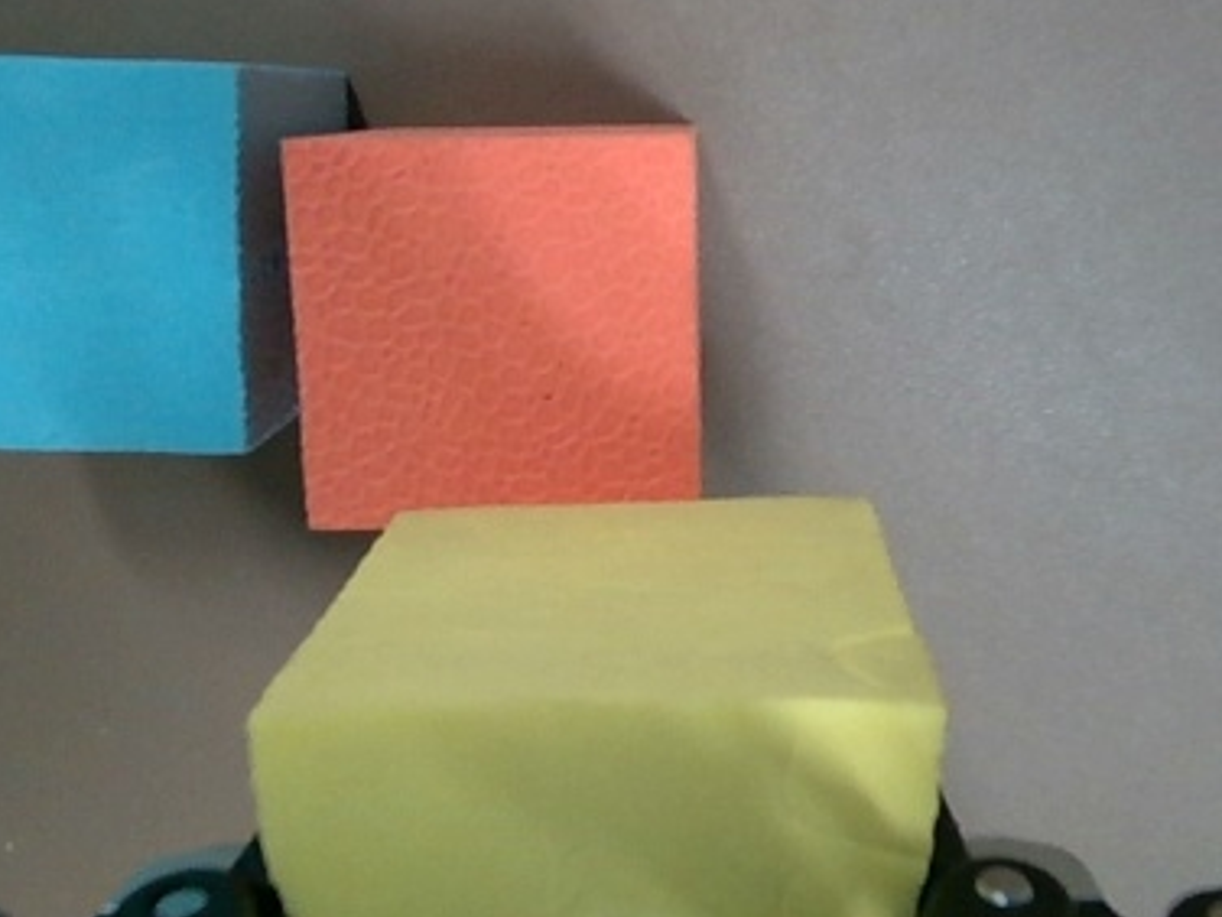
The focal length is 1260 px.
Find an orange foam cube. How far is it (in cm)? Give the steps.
Location: (495, 330)
Opposite edges: (292, 334), (698, 310)
Size in pixels = sqrt((698 - 292)**2 + (334 - 310)**2) = 407 px
True size ~ 5.9 cm
Depth = focal length * true size / size in pixels = 1260 * 5.9 / 407 = 18.3 cm
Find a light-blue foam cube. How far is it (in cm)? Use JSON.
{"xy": [37, 248], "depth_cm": 18.1}
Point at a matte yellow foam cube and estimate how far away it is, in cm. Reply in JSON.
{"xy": [606, 801], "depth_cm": 11.6}
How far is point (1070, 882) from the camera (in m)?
0.117
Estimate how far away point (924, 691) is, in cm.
11.7
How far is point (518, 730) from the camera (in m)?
0.115
